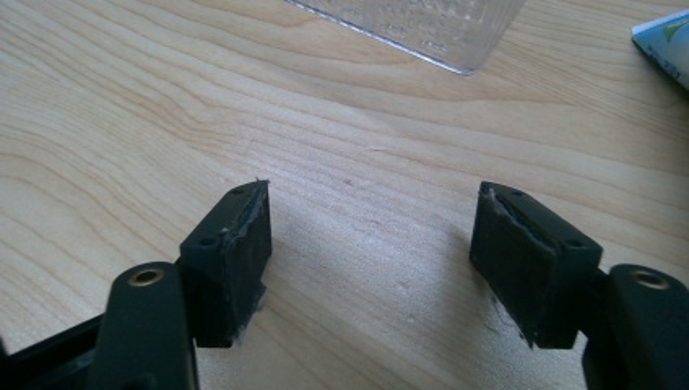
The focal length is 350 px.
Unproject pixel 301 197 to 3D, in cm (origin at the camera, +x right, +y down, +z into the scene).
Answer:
(-1.4, 0.1, 11.6)

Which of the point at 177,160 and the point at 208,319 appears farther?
the point at 177,160

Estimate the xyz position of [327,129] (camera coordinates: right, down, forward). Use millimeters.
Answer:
(-6, -24, 129)

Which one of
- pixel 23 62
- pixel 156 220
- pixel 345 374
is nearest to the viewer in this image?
pixel 345 374

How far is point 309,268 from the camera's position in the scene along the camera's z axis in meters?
0.104

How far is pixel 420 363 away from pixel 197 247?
0.212 ft

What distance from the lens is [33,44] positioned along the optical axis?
0.500 ft

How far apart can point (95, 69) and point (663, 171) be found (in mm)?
219

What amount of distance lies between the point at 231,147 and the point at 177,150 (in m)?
0.019

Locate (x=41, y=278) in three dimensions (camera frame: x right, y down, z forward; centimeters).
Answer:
(-8.9, 2.5, 10.3)

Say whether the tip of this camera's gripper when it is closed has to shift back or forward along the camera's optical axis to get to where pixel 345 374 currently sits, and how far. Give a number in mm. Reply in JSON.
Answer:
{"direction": "back", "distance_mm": 21}

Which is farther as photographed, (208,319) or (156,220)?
(156,220)

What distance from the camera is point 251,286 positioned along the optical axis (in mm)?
77

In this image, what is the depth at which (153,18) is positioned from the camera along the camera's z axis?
0.526ft

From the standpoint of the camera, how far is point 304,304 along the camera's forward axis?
0.326 feet

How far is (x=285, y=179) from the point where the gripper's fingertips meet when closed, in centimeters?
3.2

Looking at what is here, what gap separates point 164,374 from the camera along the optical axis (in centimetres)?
4.5

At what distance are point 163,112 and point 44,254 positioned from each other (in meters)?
0.060

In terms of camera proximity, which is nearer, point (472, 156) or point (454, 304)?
point (454, 304)

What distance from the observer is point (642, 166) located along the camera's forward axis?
122 millimetres

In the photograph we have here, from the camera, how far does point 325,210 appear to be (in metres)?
0.113

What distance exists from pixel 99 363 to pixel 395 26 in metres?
0.143

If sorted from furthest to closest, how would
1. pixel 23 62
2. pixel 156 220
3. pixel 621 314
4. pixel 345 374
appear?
1. pixel 23 62
2. pixel 156 220
3. pixel 345 374
4. pixel 621 314

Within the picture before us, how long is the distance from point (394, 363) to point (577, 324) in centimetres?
4.5

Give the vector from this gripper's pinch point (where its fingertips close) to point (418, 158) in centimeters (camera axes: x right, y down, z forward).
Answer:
(1.7, -1.9, 1.1)

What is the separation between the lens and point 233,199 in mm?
83

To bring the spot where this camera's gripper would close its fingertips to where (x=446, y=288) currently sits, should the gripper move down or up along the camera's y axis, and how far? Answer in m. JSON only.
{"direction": "down", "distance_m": 0.020}
